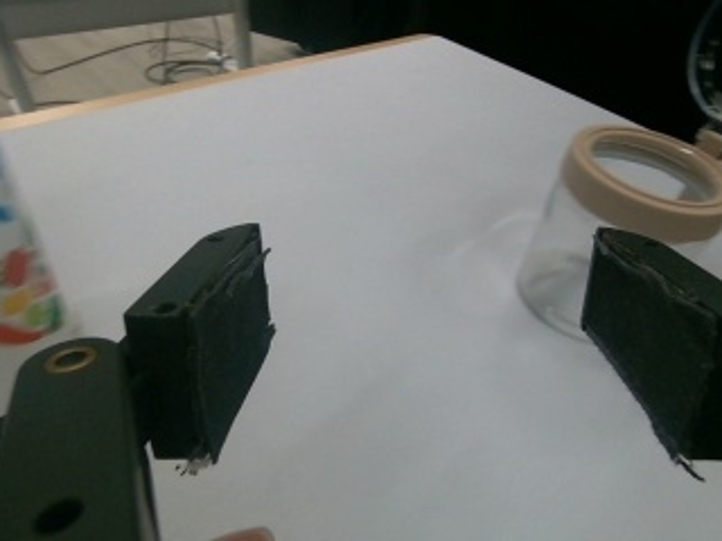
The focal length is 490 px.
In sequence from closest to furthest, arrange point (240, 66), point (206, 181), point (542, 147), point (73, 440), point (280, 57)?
1. point (73, 440)
2. point (206, 181)
3. point (542, 147)
4. point (240, 66)
5. point (280, 57)

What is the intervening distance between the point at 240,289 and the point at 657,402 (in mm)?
75

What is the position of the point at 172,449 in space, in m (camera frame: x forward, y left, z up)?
(0.078, 0.029, -0.028)

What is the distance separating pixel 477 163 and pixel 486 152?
0.077ft

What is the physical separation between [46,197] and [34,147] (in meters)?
0.06

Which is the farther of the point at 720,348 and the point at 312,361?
the point at 312,361

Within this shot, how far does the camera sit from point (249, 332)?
0.10 metres

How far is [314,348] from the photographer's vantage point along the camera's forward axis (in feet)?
0.80

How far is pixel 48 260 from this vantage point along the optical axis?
0.27m

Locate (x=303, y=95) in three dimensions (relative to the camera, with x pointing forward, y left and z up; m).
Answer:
(0.451, 0.052, 0.160)

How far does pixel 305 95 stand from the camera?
0.45 m

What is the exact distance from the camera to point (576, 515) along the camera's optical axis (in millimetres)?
192

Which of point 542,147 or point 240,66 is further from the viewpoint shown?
point 240,66

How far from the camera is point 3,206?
15.9cm

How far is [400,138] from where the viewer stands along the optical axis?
408 mm

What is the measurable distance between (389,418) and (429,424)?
18 millimetres

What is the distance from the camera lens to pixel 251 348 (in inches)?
3.77

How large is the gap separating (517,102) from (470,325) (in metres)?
0.32

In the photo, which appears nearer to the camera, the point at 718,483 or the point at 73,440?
the point at 73,440

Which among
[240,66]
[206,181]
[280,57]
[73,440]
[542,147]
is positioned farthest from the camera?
[280,57]

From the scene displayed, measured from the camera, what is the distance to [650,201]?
19.6cm

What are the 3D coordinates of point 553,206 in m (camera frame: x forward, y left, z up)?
(0.247, -0.100, 0.033)

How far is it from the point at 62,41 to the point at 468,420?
2425mm
